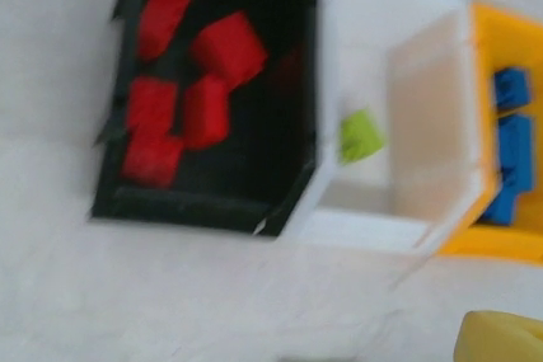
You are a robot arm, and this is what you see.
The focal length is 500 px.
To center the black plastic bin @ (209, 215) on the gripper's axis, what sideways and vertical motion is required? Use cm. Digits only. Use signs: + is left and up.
-0.4, -9.3
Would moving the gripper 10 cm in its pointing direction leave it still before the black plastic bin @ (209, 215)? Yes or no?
Yes.
